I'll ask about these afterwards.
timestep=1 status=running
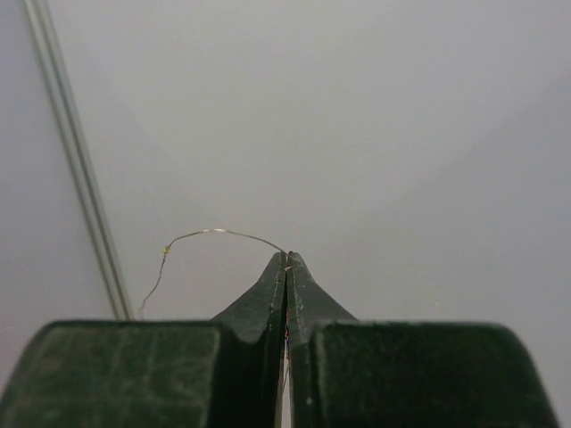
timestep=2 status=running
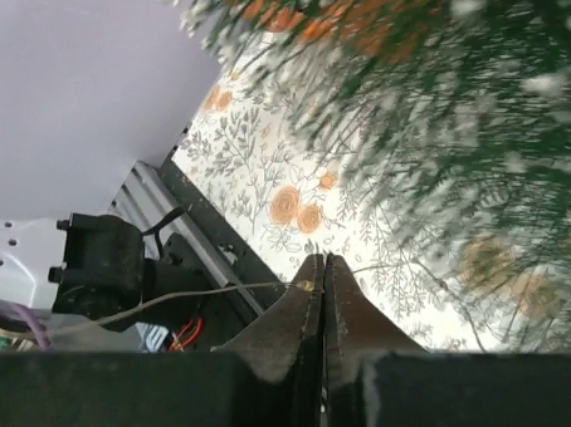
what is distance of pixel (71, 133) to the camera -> 69.6 centimetres
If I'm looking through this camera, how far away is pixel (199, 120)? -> 66.6 centimetres
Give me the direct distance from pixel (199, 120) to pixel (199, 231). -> 17.1 centimetres
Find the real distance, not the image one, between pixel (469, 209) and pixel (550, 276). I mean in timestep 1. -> 10.1 centimetres
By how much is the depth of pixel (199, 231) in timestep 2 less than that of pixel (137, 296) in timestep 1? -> 17.3 centimetres
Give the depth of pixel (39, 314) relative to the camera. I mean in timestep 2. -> 42.8 centimetres
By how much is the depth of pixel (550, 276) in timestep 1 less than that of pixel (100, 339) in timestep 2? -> 30.7 centimetres
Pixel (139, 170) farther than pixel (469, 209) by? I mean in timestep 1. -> 24.7 centimetres
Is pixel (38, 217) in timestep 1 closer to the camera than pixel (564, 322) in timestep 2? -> no
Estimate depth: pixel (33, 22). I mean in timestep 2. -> 61.6 centimetres
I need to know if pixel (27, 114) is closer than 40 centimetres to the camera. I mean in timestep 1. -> no
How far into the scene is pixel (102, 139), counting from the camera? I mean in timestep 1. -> 63.1 centimetres
